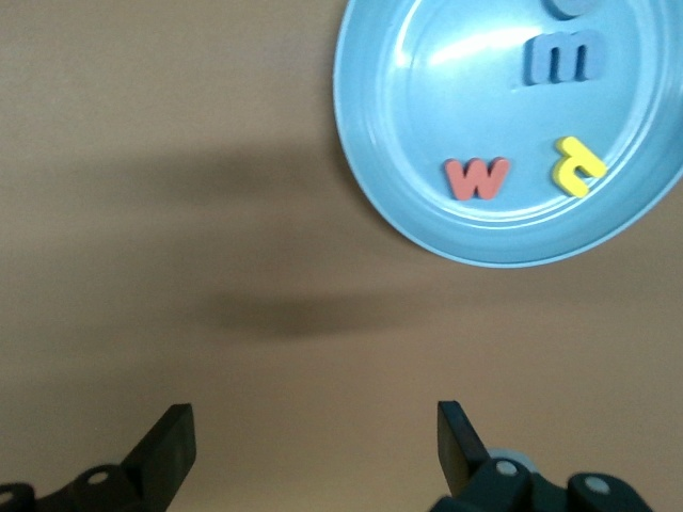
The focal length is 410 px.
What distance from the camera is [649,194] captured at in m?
0.224

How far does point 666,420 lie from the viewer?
30.5 centimetres

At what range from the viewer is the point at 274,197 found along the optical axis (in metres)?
0.250

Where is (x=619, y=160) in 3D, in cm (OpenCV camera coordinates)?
(15.7, -5.5, 23.2)

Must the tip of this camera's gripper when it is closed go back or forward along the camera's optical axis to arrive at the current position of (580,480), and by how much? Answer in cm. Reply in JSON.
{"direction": "back", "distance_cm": 6.6}

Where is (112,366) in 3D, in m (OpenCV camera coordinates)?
(-0.166, 0.078, 0.294)

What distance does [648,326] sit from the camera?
0.278 m

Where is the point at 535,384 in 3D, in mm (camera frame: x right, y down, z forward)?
(138, 91, 296)

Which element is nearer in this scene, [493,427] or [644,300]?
[644,300]

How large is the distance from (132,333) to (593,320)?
1.035ft

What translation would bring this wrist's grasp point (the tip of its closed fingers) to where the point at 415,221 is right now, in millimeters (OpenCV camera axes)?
(52, -81, 73)

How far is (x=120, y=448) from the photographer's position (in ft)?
1.053

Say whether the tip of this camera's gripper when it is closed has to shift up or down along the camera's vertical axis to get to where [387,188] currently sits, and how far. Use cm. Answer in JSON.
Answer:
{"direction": "up", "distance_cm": 9.9}

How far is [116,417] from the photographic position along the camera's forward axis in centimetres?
31.0

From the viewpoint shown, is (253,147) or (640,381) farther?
(640,381)

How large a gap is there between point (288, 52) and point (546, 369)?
267mm

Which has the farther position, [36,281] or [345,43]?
[36,281]

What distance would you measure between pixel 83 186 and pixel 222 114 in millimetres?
98

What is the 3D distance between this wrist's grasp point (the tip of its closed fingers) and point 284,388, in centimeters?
14.3

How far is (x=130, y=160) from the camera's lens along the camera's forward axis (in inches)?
9.58

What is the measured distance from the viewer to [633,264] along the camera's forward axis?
262 mm

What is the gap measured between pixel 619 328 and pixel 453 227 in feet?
0.473

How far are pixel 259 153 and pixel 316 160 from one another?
33 mm

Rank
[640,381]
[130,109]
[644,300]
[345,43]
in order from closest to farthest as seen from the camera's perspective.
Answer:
[345,43]
[130,109]
[644,300]
[640,381]

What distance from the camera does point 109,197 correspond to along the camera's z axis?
25.1cm

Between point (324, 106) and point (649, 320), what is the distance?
0.256m

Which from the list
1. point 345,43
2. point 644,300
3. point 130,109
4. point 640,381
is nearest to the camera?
point 345,43
